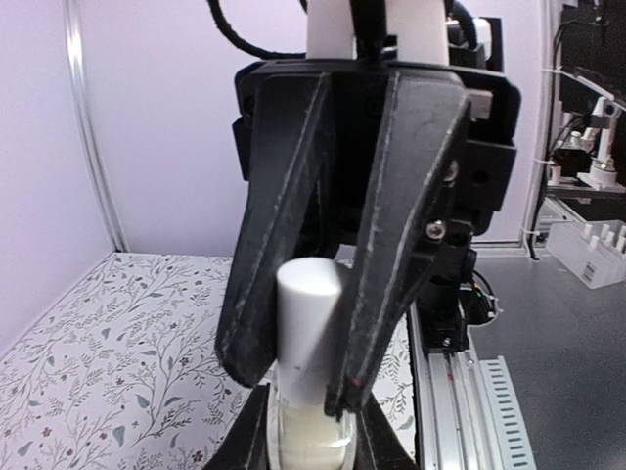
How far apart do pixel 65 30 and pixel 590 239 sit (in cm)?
128.0

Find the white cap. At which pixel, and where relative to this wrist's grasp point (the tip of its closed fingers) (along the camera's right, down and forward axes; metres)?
(308, 312), offset (-0.001, -0.037, -0.035)

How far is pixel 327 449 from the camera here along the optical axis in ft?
0.21

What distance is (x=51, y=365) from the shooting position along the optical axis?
0.41m

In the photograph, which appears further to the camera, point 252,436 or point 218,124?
point 218,124

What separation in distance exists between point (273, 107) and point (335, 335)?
0.194ft

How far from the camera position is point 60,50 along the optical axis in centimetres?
55.9

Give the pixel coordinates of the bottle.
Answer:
(310, 451)

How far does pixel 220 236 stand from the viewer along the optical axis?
76.0 cm

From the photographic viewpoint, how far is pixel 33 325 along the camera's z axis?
504 mm

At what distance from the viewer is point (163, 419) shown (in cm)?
35.0

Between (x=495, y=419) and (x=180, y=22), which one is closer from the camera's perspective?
(x=495, y=419)

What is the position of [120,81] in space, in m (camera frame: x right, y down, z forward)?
(-0.432, -0.340, 0.629)

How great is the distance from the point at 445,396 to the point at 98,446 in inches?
17.40

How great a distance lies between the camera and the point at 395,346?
0.45 meters

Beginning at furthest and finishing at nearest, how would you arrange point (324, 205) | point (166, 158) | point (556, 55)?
point (166, 158), point (556, 55), point (324, 205)

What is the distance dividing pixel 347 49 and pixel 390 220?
7.3cm

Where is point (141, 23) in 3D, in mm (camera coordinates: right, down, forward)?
(-364, -447, 564)

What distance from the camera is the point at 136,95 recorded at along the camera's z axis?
2.097 feet
